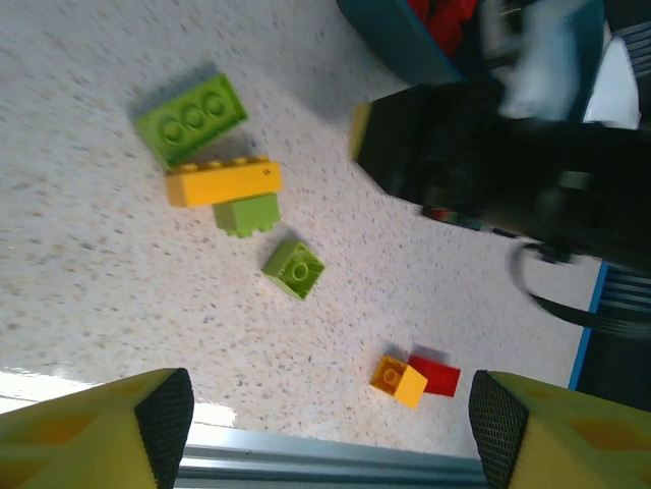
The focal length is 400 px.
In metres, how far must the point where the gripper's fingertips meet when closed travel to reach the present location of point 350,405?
0.293

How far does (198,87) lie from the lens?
0.771ft

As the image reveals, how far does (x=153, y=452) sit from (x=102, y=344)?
0.605 feet

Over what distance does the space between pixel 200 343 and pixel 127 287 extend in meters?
0.062

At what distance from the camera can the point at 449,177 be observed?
0.591ft

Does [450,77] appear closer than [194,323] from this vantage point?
No

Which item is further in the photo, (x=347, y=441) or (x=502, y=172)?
(x=347, y=441)

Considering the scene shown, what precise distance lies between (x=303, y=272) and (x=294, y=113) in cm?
11.7

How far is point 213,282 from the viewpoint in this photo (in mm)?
267

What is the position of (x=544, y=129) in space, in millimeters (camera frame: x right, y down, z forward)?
(96, -50, 172)

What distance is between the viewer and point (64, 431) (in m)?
0.068

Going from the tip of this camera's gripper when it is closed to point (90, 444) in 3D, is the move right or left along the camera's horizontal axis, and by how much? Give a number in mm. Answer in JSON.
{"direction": "left", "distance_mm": 36}

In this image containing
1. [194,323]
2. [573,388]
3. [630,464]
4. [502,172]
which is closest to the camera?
[630,464]

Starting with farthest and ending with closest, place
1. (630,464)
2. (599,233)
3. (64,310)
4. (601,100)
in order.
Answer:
(601,100), (64,310), (599,233), (630,464)

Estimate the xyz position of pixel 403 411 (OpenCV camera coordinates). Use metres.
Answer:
(0.081, 0.174, 0.411)

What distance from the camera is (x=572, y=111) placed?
0.466m

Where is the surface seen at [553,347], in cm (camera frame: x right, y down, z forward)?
(37.4, 17.0, 64.2)

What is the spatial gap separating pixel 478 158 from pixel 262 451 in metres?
0.270

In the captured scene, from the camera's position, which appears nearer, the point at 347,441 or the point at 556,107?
the point at 556,107

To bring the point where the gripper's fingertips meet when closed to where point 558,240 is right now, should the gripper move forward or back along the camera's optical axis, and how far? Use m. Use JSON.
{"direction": "forward", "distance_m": 0.075}

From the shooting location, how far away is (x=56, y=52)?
201 millimetres

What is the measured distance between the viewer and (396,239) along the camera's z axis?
37.7 cm

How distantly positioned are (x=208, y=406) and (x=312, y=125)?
21.8 cm

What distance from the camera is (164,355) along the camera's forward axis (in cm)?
25.2

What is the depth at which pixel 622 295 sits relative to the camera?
2.484 ft

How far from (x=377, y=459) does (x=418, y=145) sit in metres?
0.335

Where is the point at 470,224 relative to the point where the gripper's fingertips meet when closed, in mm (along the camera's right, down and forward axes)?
(72, -44, 107)
